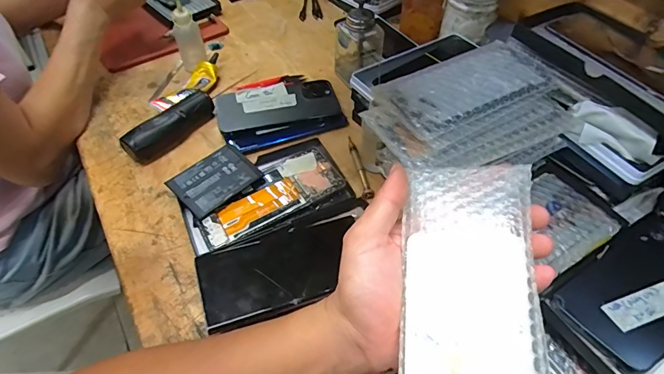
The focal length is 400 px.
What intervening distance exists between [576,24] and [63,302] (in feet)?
2.669

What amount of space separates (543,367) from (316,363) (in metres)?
0.131

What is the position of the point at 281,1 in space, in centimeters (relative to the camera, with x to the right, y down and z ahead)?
(-8.8, -32.2, 69.8)

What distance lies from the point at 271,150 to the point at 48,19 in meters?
0.448

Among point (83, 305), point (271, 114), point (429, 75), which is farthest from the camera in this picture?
point (83, 305)

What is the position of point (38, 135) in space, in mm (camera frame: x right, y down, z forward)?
(-314, -55, 432)

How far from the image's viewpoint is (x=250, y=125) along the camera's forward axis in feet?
1.647

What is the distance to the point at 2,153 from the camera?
0.428 metres

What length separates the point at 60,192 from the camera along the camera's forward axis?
61.4cm

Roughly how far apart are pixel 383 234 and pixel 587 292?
7.88 inches

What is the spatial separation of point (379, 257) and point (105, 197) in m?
0.339

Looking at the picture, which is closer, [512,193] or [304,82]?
[512,193]

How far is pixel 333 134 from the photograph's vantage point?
1.674 feet

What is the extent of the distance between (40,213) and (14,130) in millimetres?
238

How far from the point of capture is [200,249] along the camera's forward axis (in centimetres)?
38.9

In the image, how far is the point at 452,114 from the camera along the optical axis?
358mm

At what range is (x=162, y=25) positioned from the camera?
0.648 m

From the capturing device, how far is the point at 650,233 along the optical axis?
374 mm

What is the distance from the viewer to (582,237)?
41.0cm

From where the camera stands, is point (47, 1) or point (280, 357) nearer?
point (280, 357)

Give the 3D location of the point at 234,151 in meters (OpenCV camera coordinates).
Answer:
(-0.111, -0.040, 0.459)

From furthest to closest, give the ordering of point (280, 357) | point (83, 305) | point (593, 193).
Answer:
point (83, 305) → point (593, 193) → point (280, 357)

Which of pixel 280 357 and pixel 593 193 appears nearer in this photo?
pixel 280 357
